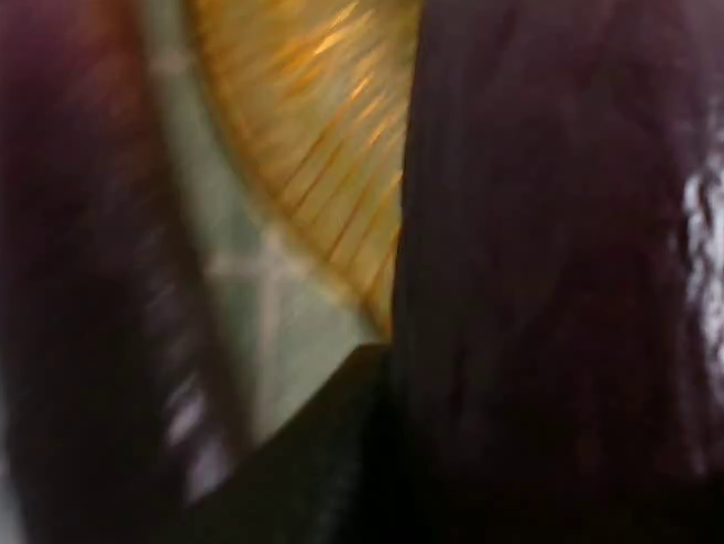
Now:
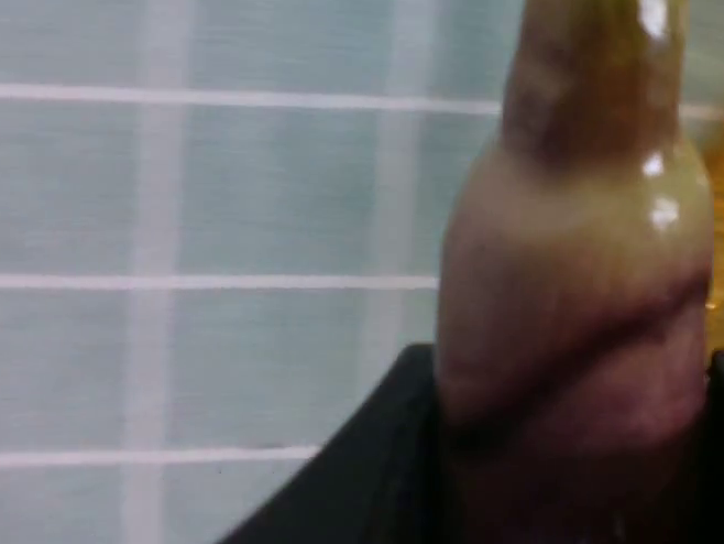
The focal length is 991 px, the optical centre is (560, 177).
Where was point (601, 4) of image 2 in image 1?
moved
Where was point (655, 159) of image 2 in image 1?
moved
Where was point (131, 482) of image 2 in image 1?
out of view
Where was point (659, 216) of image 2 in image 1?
moved
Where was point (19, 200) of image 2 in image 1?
out of view
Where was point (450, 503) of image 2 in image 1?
on the gripper
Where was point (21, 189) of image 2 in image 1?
out of view
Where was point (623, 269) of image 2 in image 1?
moved
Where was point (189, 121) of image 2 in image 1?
out of view
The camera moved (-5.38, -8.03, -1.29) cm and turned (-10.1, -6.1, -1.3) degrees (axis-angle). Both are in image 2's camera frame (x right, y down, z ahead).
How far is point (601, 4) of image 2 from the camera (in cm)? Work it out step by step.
Same point in image 1: it moved, so can't triangulate
Estimated depth ≈ 8.6 cm
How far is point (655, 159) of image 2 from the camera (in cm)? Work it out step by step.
Same point in image 1: it moved, so can't triangulate
Estimated depth ≈ 9.1 cm
